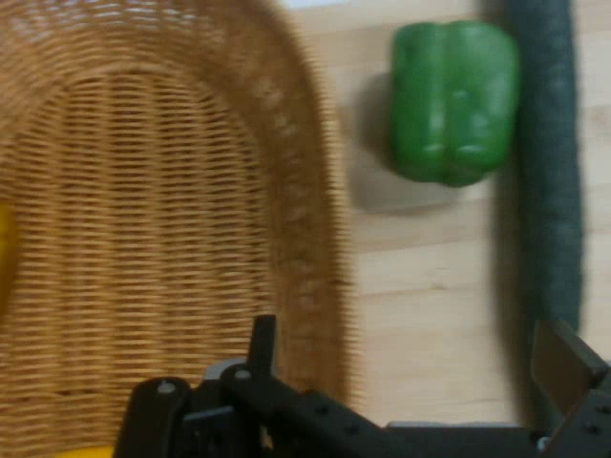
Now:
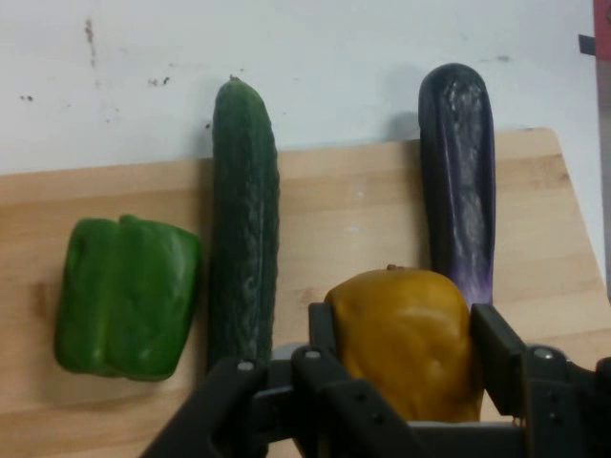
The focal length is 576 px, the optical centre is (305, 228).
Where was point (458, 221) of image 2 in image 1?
out of view
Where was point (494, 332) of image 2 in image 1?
out of view
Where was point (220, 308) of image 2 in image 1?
[537, 109]
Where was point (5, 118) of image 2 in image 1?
out of view
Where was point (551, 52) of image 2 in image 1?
out of view
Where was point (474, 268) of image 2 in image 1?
out of view
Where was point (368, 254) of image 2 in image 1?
out of view
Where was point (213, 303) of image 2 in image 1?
[528, 106]
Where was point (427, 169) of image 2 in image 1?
out of view
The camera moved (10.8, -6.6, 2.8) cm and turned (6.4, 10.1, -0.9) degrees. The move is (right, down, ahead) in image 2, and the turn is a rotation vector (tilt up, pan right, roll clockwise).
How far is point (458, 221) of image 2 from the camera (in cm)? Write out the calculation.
In image 1: out of view, so can't triangulate
Depth by eye ≈ 33.4 cm
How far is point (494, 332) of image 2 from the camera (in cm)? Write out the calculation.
In image 1: out of view, so can't triangulate
Depth by eye ≈ 15.5 cm
